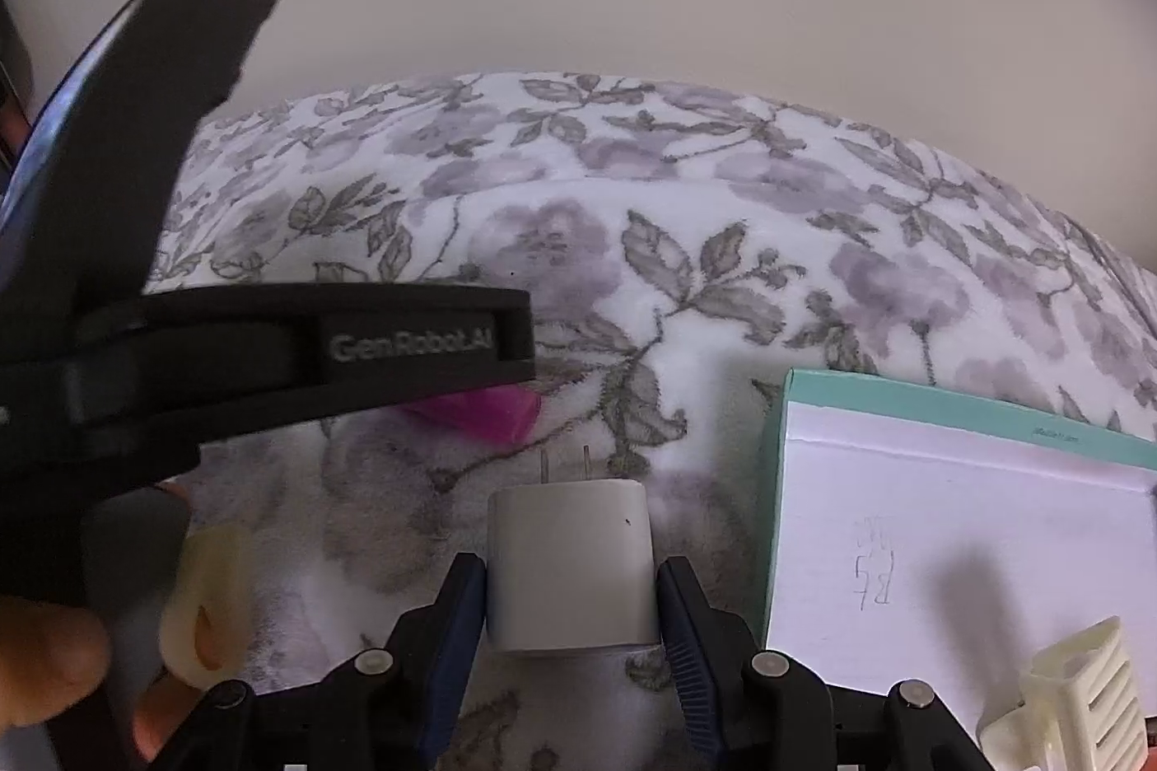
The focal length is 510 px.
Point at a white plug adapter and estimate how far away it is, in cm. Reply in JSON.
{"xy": [572, 572], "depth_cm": 11.1}
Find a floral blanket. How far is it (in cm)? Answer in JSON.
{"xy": [696, 245], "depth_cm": 19.3}
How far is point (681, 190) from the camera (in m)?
0.212
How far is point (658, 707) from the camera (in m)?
0.119
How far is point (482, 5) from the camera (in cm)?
26.6
